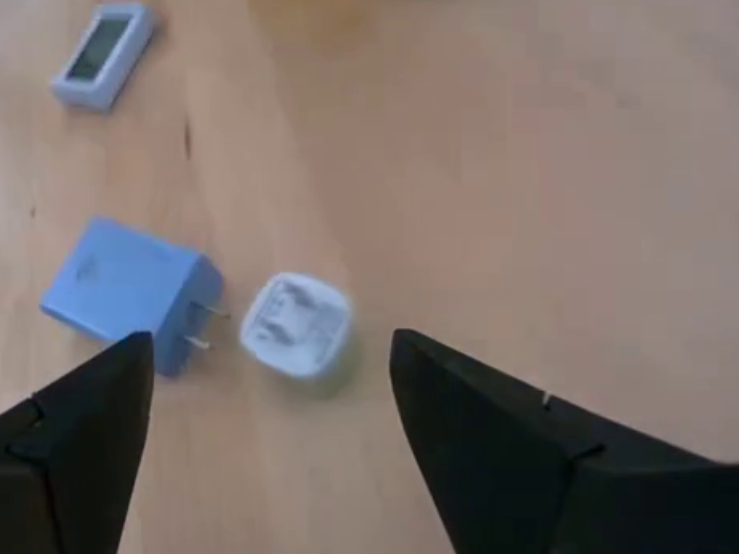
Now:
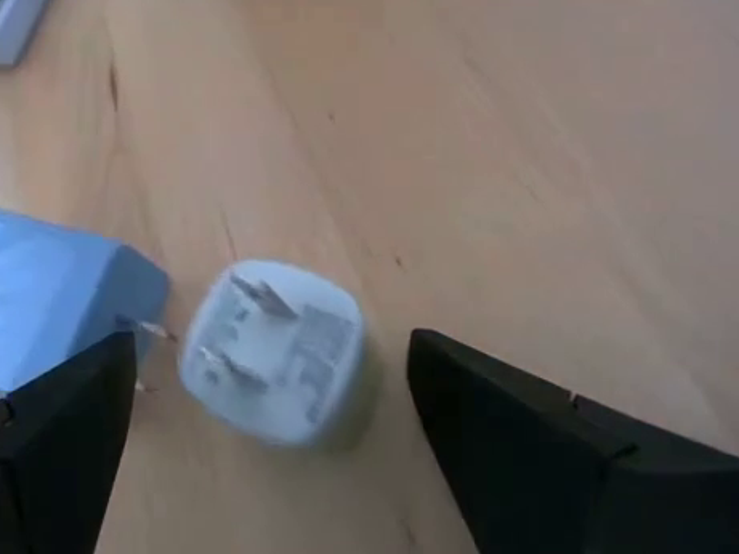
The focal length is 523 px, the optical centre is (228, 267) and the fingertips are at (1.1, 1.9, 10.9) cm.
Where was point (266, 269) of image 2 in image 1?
[299, 280]
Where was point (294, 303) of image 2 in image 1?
[316, 301]
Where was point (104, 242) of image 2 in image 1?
[188, 252]
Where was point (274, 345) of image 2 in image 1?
[300, 322]
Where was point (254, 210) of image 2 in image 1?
[286, 239]
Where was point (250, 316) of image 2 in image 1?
[286, 304]
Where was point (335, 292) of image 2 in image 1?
[338, 295]
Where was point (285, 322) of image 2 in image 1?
[307, 309]
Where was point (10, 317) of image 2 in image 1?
[119, 294]
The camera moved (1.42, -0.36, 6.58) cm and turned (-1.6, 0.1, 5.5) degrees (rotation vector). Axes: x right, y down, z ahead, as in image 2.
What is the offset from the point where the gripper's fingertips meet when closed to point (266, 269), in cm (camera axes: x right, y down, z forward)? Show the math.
Match in image 1: (299, 280)
Lens distortion: small
Without the rotation = (299, 280) rotated by (1.6, -0.1, -5.5) degrees = (298, 259)
Disparity in x = 298 - 266 = 32 px
Pixels from centre = 298 - 228 = 70 px
Depth = (focal length · move right - pixels from centre · move ahead) / disparity = (523 · 1.42 - 70 · 6.58) / 32 = (742.66 - 460.6) / 32 = 282.06 / 32 = 8.8 cm
Right of the camera = (x - centre x) · depth / focal length = (266 - 228) · 8.8 / 523 = 0.6 cm
Down from the camera = (y - centre y) · depth / focal length = (269 - 267) · 8.8 / 523 = 0.0 cm
Offset = (right, down, depth) - fingertips = (0.6, 0.0, 8.8) - (1.1, 1.9, 10.9) = (-0.5, -1.9, -2.1) cm
Between the fingers? no
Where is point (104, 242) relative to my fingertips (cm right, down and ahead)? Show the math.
Match in image 1: (188, 252)
Lens distortion: small
Without the rotation = (188, 252) rotated by (1.6, -0.1, -5.5) degrees = (185, 241)
Disparity in x = 185 - 104 = 81 px
Pixels from centre = 185 - 228 = -43 px
Depth = (focal length · move right - pixels from centre · move ahead) / disparity = (523 · 1.42 - (-43) · 6.58) / 81 = (742.66 - (-282.94)) / 81 = 1025.6 / 81 = 12.7 cm
Right of the camera = (x - centre x) · depth / focal length = (104 - 228) · 12.7 / 523 = -3.0 cm
Down from the camera = (y - centre y) · depth / focal length = (242 - 267) · 12.7 / 523 = -0.6 cm
Offset = (right, down, depth) - fingertips = (-3.0, -0.6, 12.7) - (1.1, 1.9, 10.9) = (-4.1, -2.5, 1.8) cm
Between the fingers? no
